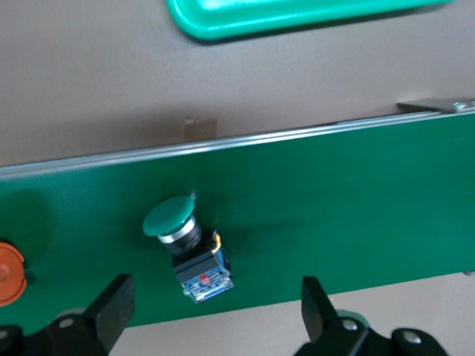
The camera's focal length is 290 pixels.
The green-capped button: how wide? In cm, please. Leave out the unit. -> 3.9
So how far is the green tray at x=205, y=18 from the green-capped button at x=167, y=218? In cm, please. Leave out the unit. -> 15.6
